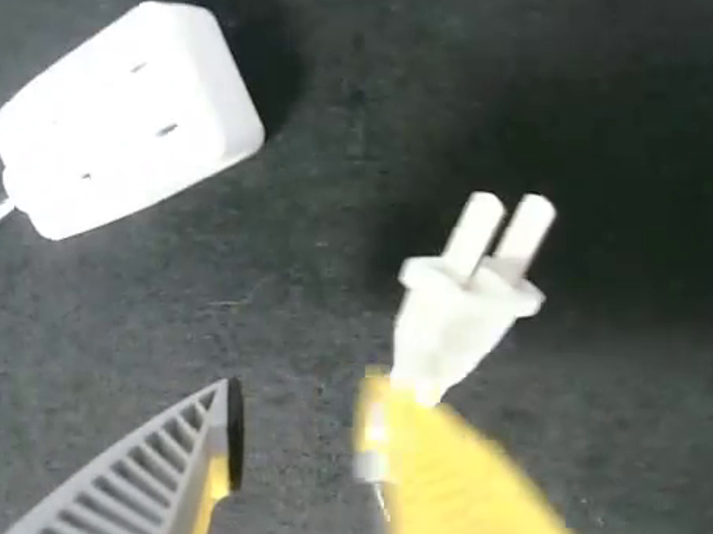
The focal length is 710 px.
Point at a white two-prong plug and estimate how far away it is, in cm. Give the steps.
Position in the image: (470, 304)
Edges: (437, 255), (508, 328)
Size in the image = sqrt((508 - 437)^2 + (328 - 255)^2) = 102 px
Real size: about 1.9 cm
Distance from the camera = focal length * real size / size in the image = 710 * 1.9 / 102 = 13.2 cm
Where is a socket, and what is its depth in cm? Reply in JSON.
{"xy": [126, 118], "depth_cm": 13.9}
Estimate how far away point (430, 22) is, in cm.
13.1
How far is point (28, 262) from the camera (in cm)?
17.9
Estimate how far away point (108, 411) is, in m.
0.18
